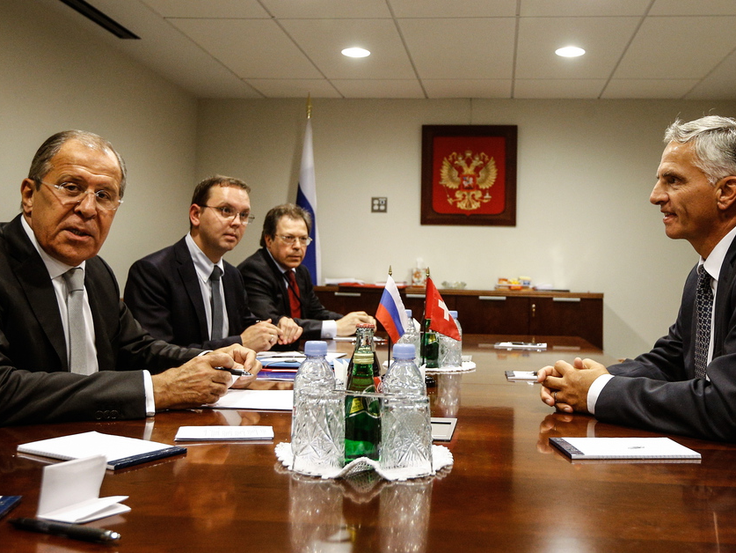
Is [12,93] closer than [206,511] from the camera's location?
No

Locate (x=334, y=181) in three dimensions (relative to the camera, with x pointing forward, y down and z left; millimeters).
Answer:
(6936, -949, 333)

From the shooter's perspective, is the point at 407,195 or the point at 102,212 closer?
the point at 102,212

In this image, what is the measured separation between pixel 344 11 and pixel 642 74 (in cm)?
268

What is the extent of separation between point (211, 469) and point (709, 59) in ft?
17.3

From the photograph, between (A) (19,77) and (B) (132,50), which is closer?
(A) (19,77)

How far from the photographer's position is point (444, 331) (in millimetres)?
2335

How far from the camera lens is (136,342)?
7.52 feet

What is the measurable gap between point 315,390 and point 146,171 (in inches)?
207

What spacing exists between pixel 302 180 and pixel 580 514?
19.4 feet

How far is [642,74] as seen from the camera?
561cm

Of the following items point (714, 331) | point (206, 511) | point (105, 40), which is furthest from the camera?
point (105, 40)

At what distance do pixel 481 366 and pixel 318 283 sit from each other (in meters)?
4.13

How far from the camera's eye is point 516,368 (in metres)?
2.66

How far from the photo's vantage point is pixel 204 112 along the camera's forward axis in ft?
23.3

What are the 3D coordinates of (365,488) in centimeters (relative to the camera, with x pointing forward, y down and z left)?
(112, 34, 0)

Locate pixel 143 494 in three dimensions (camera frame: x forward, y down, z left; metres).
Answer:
(1.09, 0.34, 0.35)

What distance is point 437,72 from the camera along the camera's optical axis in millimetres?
5746

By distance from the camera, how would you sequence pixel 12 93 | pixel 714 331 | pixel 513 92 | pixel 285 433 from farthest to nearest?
pixel 513 92
pixel 12 93
pixel 714 331
pixel 285 433

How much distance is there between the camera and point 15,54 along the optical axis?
434 centimetres

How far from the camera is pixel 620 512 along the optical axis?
40.6 inches

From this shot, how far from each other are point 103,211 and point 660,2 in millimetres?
3560

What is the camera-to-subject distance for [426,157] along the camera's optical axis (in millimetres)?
6735
